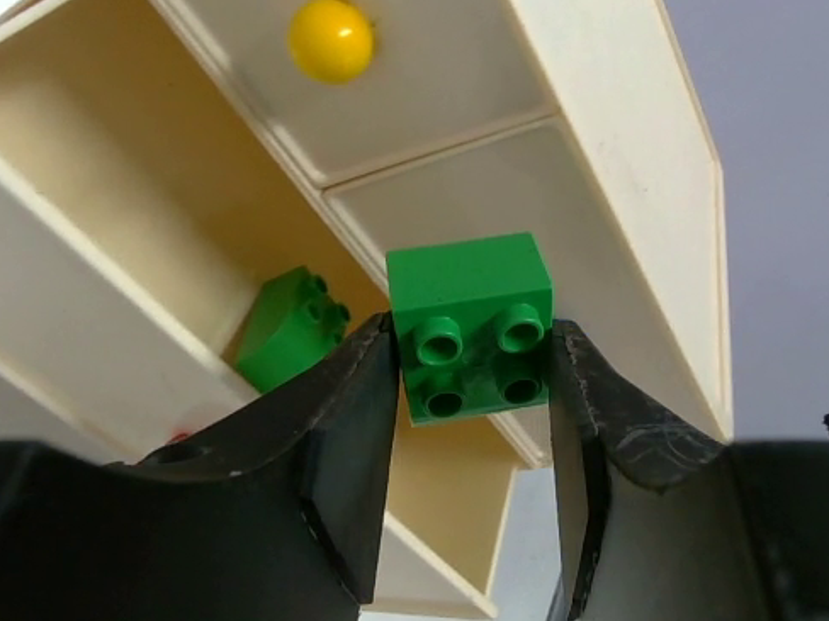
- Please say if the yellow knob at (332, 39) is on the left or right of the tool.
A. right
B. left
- B
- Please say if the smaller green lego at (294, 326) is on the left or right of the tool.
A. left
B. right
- A
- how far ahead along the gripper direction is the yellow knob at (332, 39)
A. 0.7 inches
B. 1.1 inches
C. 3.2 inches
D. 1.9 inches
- D
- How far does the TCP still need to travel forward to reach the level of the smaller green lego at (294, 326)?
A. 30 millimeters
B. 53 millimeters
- B
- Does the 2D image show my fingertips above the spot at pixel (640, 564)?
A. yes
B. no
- A
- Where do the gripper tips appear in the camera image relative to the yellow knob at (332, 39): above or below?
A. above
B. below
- B
